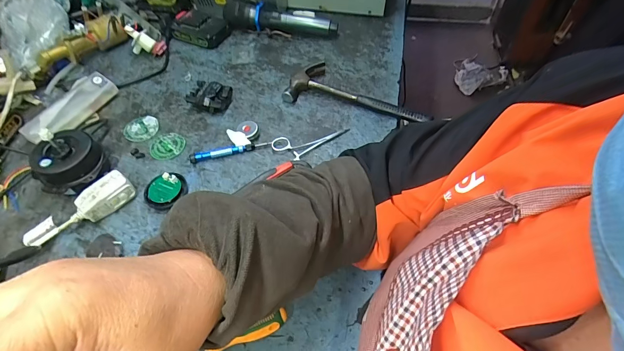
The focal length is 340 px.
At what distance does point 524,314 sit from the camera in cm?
17.8

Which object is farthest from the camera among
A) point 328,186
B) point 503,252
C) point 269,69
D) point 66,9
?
point 66,9

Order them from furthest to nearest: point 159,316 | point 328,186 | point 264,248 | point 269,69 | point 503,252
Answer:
1. point 269,69
2. point 328,186
3. point 264,248
4. point 503,252
5. point 159,316

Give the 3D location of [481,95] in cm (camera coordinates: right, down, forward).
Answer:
(89.4, -42.2, 180.9)

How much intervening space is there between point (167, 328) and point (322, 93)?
0.492 m

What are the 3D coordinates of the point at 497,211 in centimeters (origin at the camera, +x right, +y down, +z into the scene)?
(12.6, 2.5, 23.3)

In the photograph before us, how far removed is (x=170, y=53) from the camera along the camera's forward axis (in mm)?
704

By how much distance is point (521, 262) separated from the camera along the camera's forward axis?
0.189m

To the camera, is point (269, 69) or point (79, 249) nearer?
point (79, 249)

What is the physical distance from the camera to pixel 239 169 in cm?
51.1

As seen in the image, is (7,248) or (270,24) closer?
(7,248)

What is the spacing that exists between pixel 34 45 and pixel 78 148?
0.285 metres

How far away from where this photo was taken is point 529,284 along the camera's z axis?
7.11 inches

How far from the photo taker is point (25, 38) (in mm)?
611

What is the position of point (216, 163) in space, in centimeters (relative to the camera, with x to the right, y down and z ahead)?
(-14.4, -1.8, 51.6)

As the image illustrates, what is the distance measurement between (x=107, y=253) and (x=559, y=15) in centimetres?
224.4

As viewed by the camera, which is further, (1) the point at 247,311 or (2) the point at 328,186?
(2) the point at 328,186

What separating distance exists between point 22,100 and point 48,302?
24.91 inches

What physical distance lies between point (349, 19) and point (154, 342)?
80.9 cm

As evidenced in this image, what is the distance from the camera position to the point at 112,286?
6.50 inches

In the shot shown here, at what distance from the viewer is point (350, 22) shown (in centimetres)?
80.1

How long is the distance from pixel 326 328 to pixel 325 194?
16.8cm

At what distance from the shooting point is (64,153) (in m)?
0.471
